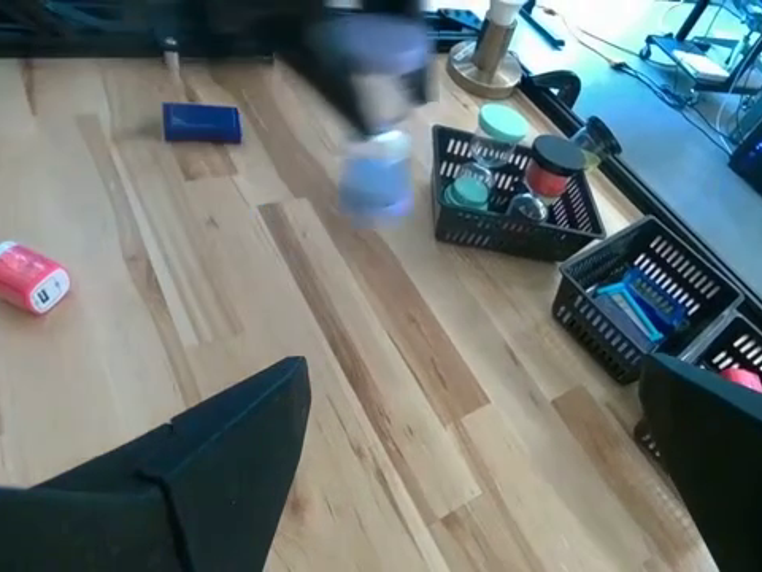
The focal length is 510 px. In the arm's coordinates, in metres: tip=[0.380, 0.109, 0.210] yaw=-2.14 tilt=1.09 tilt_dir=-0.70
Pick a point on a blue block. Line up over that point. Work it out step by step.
Blue block: at (203, 123)
Going straight down, the gripper lands: below the image
Gap right in the image ≈ -0.173 m
Gap up in the image ≈ 0.337 m
Image right, in the arm's axes = (cos(yaw), sin(yaw)) = (cos(-2.14), sin(-2.14)) = (-0.539, -0.842)
Image up, in the arm's axes = (-sin(yaw), cos(yaw)) = (0.842, -0.539)
Move = gap right × image right + gap up × image up = -0.173 × (-0.539, -0.842) + 0.337 × (0.842, -0.539) = (0.377, -0.036) m
New position = tip + move = (0.380, 0.109) + (0.377, -0.036) = (0.757, 0.073) m
Length of the move = √(0.377² + (-0.036)²) = 0.379 m
Lined up to begin with (within 0.02 m)? 0.379 ≥ 0.02, so no
